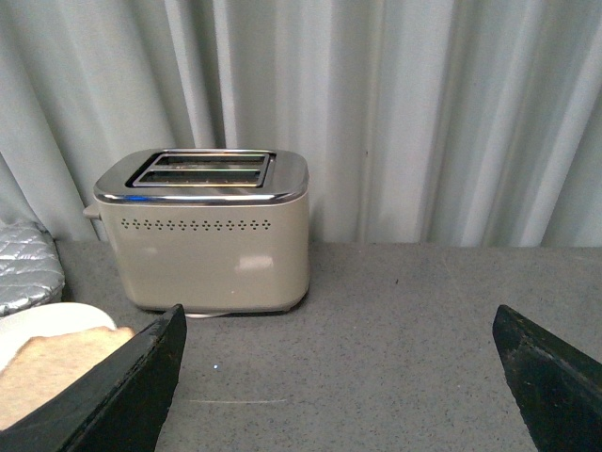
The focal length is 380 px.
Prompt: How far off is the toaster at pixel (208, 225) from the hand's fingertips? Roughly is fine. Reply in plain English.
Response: Straight-line range from the fingertips to the toaster at pixel (208, 225): 0.34 m.

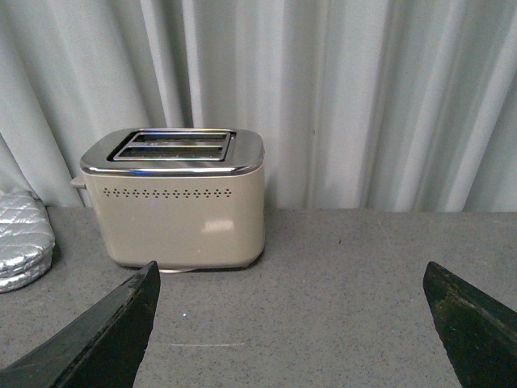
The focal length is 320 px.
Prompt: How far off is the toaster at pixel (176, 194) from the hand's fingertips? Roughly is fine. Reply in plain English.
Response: Straight-line range from the fingertips to the toaster at pixel (176, 194): 0.34 m.

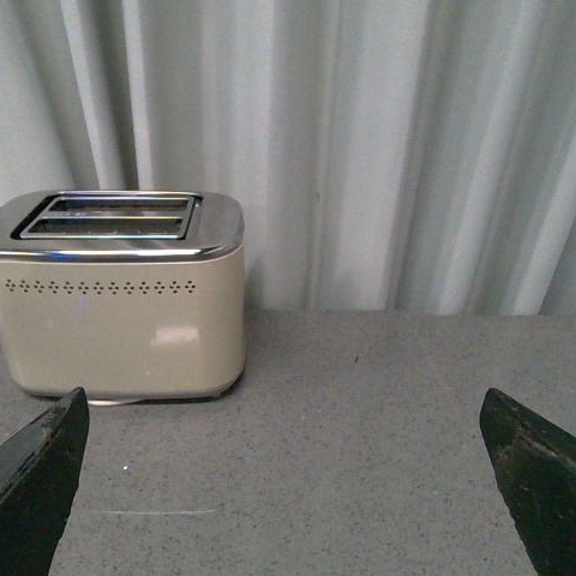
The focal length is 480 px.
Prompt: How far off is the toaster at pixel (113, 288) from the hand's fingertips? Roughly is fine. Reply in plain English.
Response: Straight-line range from the fingertips to the toaster at pixel (113, 288): 0.34 m.

